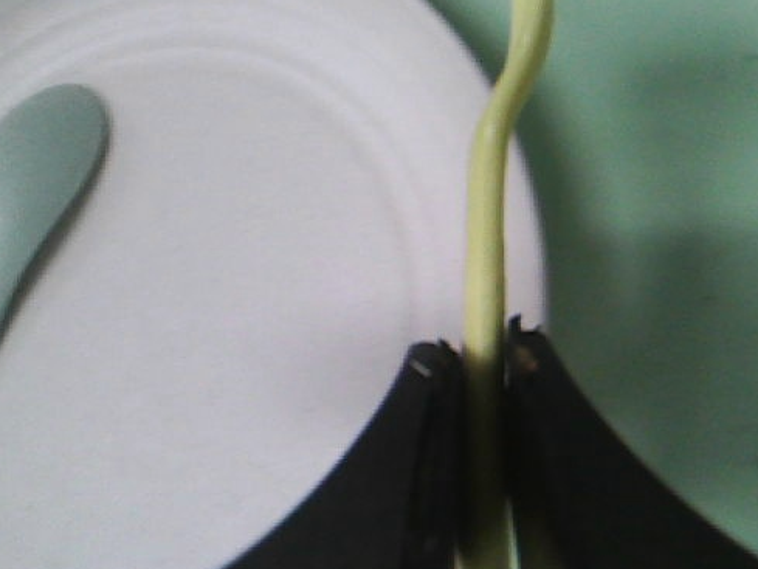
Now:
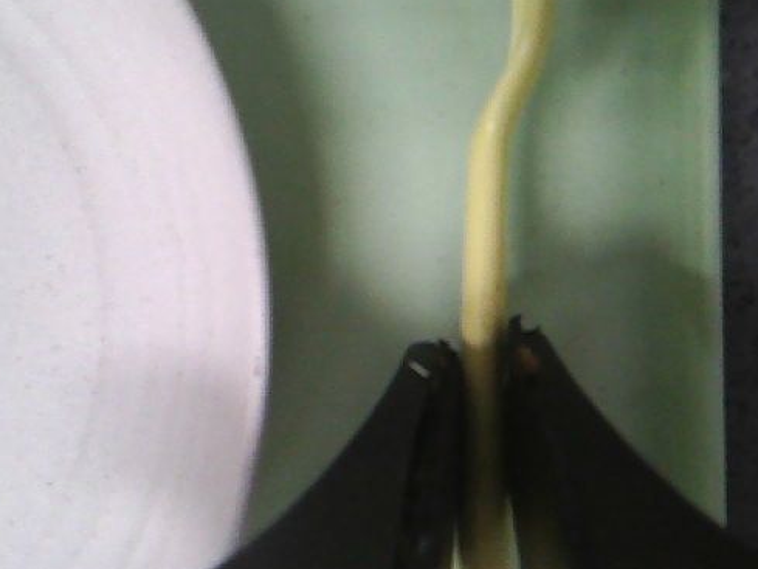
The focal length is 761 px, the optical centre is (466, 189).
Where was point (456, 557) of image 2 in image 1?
moved
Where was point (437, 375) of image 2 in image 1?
on the gripper
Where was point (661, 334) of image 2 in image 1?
out of view
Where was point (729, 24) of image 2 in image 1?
out of view
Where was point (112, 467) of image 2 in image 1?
hidden
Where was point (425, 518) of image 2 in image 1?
on the gripper
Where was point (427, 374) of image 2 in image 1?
on the gripper
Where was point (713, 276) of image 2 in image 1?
out of view
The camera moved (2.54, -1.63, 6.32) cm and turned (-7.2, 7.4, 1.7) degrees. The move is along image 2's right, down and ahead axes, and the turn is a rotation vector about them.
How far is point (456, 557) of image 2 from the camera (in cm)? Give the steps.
In image 1: it moved, so can't triangulate
Depth ≈ 10.9 cm
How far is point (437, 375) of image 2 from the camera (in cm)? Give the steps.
In image 1: it moves with the camera, so can't triangulate
Depth ≈ 10.0 cm
